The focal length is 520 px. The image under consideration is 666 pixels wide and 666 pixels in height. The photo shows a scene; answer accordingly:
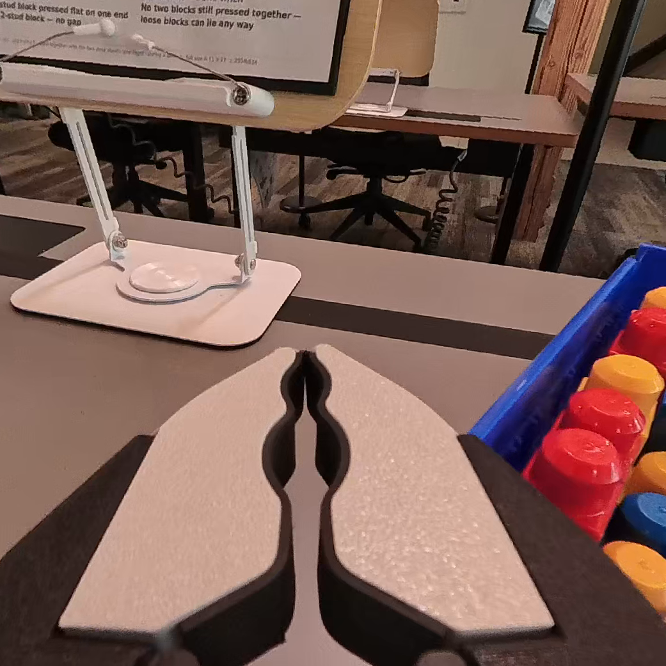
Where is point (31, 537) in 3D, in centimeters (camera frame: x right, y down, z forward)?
(-4.4, 3.0, 7.0)

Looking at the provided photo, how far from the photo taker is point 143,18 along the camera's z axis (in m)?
0.368

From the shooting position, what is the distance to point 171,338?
1.301 feet

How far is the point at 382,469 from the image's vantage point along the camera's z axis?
3.41 inches

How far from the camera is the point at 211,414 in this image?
0.324 ft

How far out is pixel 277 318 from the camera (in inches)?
17.34

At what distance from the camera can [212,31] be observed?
1.173 ft

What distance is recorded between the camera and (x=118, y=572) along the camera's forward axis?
0.066 meters

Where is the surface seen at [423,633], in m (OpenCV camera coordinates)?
(0.011, 0.038, 0.061)

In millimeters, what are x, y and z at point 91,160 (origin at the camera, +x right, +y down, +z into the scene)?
(-213, -146, 457)

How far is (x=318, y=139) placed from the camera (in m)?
1.803

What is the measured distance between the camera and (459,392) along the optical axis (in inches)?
14.48
